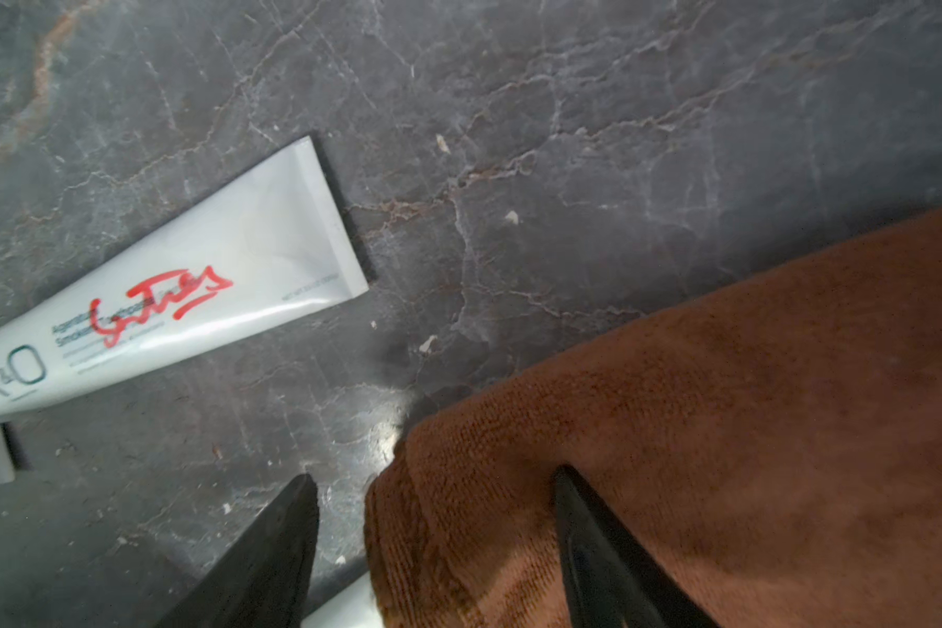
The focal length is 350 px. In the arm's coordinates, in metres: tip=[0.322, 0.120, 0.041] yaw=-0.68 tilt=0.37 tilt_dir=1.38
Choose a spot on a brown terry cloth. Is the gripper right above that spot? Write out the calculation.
Brown terry cloth: pixel (748, 417)
Spot straight below the gripper: (434, 507)
Offset right in the picture ≈ 0.077 m
Offset up in the picture ≈ 0.026 m
Picture right, in the arm's axes = (cos(yaw), sin(yaw)) = (cos(-0.68), sin(-0.68)) = (0.778, -0.629)
Picture up, in the arm's axes = (-sin(yaw), cos(yaw)) = (0.629, 0.778)
Move = offset right · picture right + offset up · picture up = 0.077 · (0.778, -0.629) + 0.026 · (0.629, 0.778) = (0.076, -0.028) m
New position = tip + move = (0.322, 0.120) + (0.076, -0.028) = (0.398, 0.092) m
Distance to move = √(0.076² + (-0.028)²) = 0.081 m
Lined up (within 0.02 m)? 0.081 ≥ 0.02, so no
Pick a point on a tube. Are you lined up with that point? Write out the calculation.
Tube: pixel (249, 262)
Spot straight below the gripper: (434, 507)
Offset right in the picture ≈ -0.065 m
Offset up in the picture ≈ 0.060 m
Picture right, in the arm's axes = (cos(yaw), sin(yaw)) = (cos(-0.68), sin(-0.68)) = (0.778, -0.629)
Picture up, in the arm's axes = (-sin(yaw), cos(yaw)) = (0.629, 0.778)
Move = offset right · picture right + offset up · picture up = -0.065 · (0.778, -0.629) + 0.060 · (0.629, 0.778) = (-0.013, 0.088) m
New position = tip + move = (0.322, 0.120) + (-0.013, 0.088) = (0.309, 0.208) m
Distance to move = √((-0.013)² + 0.088²) = 0.089 m
Lined up (within 0.02 m)? 0.089 ≥ 0.02, so no
